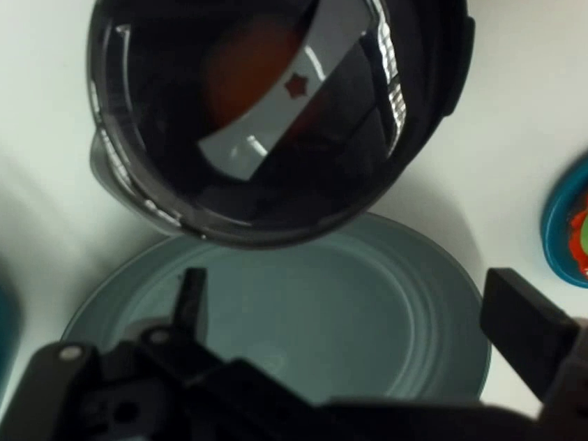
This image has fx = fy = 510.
[request] Judging from the image, how far is the surface at 540,322 from the surface at 111,24?
[reply] ~141 mm
[request] Judging from the image, how far is the surface at 454,137 from the surface at 566,256?
[reply] ~107 mm
[request] Judging from the image, how far is the surface at 521,179 from the surface at 109,402?
[reply] ~269 mm
[request] Figure out whether the surface at 240,180 or the surface at 566,256 is nearer the camera.
[reply] The surface at 240,180
[request] What's the camera depth reading for the surface at 109,402?
[reply] ~108 mm
[request] The surface at 540,322 closer than the surface at 454,137? Answer yes or no.
[reply] Yes
